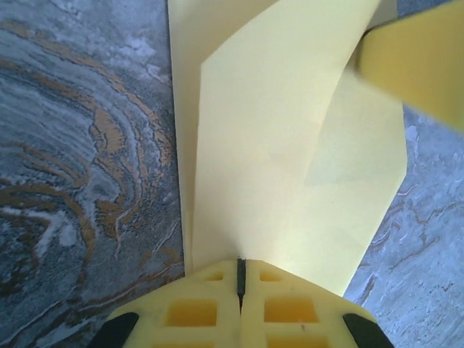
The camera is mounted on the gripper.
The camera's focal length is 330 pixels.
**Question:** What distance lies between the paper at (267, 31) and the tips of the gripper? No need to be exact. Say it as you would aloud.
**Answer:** seven centimetres

